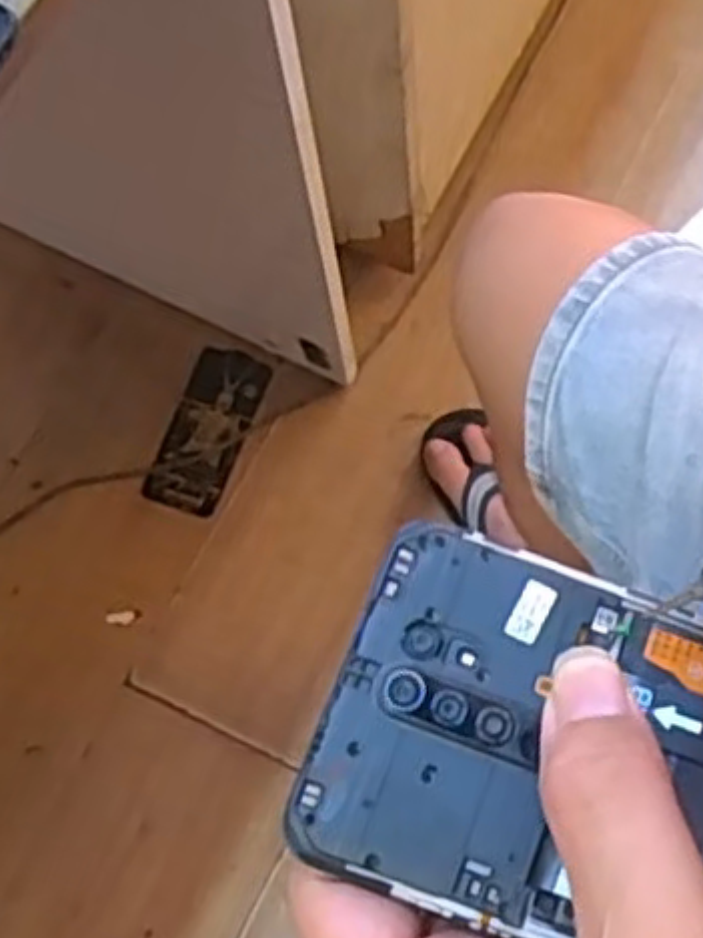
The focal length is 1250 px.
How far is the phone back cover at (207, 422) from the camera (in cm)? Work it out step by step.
Edge pixels: (244, 350), (173, 509)
Actual span ≈ 16.1 cm
Span in the image = √((244 - 173)² + (509 - 350)²) = 174 px
Depth = focal length × actual span / span in the image = 1250 × 16.1 / 174 = 115.7 cm
